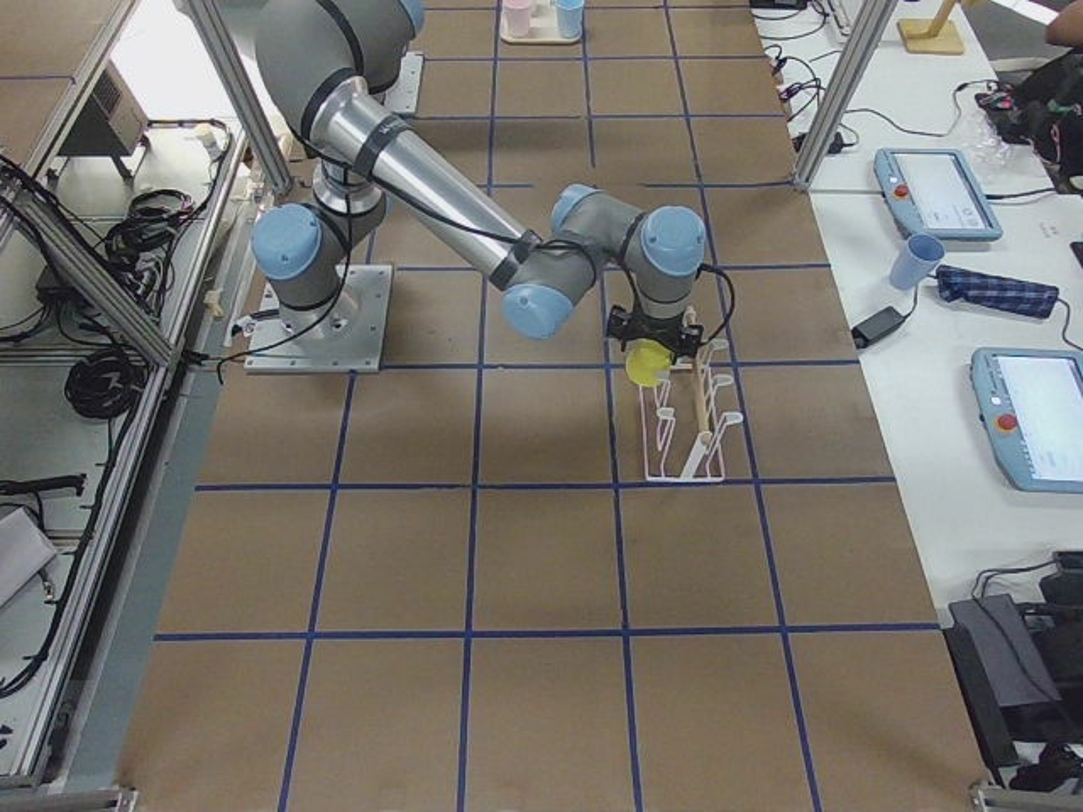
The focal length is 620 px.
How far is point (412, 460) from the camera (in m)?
1.088
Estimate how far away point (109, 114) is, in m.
2.150
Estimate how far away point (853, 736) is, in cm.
87.1
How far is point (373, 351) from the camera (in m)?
1.186
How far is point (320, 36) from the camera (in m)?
0.674
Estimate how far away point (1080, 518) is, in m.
1.105
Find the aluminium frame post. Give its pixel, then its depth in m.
(867, 46), 1.113 m
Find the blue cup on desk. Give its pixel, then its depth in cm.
(918, 256), 129.4 cm
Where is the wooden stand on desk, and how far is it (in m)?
(936, 36), 1.794 m
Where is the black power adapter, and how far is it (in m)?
(884, 320), 1.296 m
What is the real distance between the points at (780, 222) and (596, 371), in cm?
56.1
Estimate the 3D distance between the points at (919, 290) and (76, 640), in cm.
218.6
